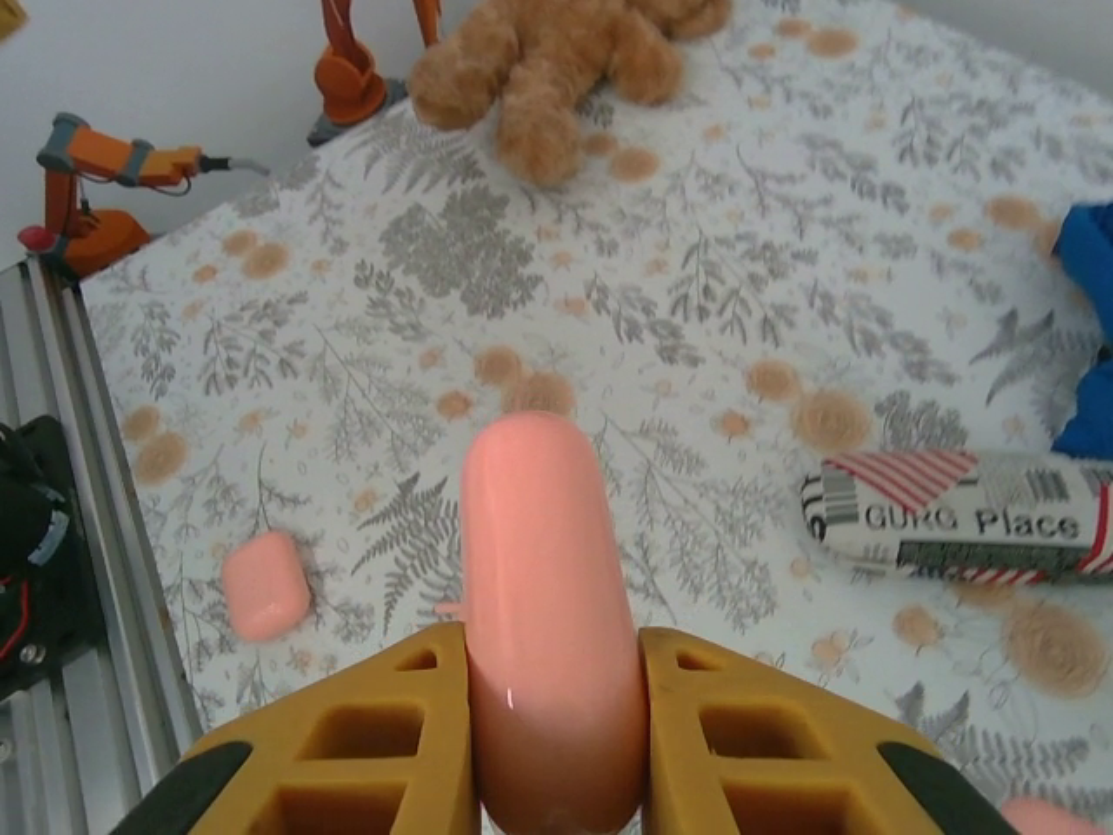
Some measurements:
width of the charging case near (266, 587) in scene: 0.045 meters
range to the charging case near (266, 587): 0.381 meters
